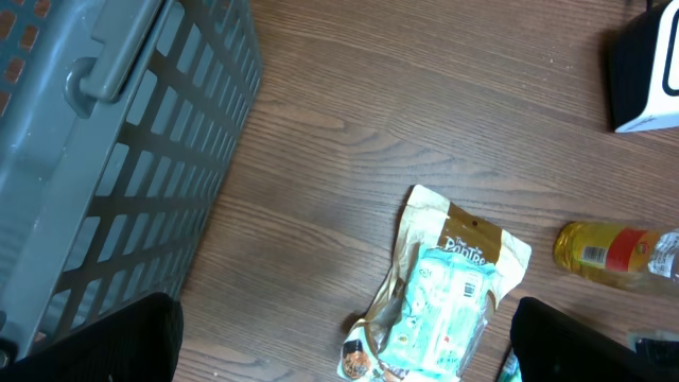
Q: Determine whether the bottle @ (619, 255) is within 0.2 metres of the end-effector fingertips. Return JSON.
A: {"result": false}
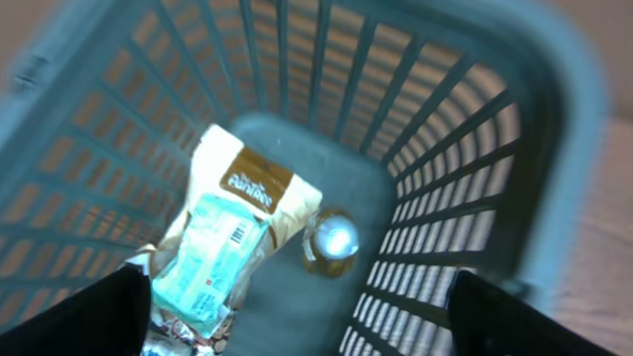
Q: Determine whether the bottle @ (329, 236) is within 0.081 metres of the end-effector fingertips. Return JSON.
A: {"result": false}
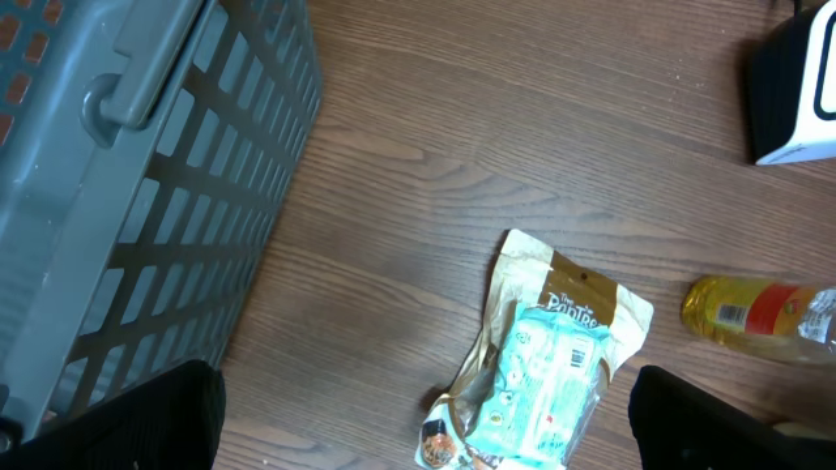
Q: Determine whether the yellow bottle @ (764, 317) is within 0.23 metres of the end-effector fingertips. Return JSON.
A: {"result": false}
